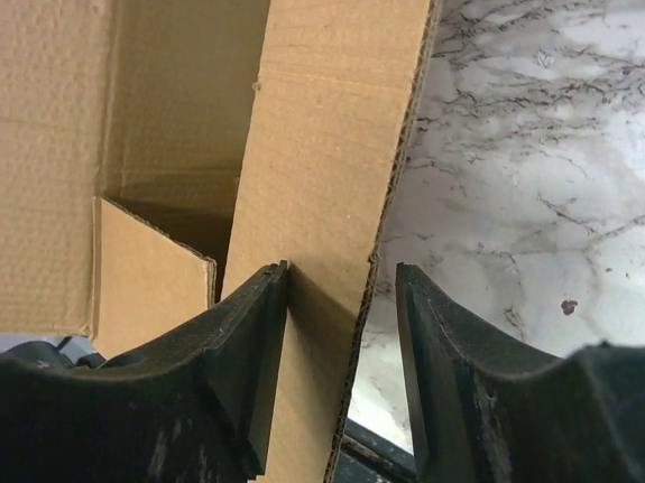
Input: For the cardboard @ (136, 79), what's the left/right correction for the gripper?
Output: 0.129 m left.
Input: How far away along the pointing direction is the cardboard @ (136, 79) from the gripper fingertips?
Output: Roughly 0.152 m.
